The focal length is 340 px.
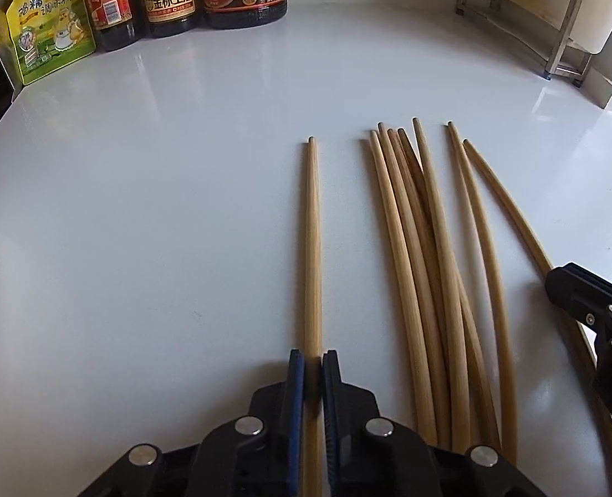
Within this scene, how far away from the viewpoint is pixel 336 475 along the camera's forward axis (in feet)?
0.20

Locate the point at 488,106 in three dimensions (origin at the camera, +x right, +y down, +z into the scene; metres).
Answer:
(0.152, -0.124, 0.239)

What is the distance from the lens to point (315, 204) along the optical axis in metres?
0.17

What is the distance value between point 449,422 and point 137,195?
195 millimetres

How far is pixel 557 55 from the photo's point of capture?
268 millimetres

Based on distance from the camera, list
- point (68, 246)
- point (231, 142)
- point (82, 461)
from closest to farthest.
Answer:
point (82, 461)
point (68, 246)
point (231, 142)

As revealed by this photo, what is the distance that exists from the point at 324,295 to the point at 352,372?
0.04 metres

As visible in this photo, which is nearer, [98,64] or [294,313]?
[294,313]

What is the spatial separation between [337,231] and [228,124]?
0.370ft

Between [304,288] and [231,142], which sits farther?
[231,142]

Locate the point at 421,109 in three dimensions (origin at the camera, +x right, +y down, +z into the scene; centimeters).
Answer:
(8.5, -10.5, 22.7)

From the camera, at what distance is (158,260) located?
0.15 meters

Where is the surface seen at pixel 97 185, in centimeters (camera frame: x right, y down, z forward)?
(-13.3, -4.3, 18.6)

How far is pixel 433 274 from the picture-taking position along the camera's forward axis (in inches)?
5.72

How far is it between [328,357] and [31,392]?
0.477 feet

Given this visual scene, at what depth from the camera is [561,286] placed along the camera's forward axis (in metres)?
0.13

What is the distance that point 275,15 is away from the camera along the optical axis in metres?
0.33

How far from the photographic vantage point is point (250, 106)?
0.23m

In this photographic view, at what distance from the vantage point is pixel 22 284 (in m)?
0.15

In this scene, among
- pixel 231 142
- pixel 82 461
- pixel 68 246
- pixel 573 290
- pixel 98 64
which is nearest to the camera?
pixel 82 461

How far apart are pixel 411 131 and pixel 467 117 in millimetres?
60

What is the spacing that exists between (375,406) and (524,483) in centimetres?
4.7
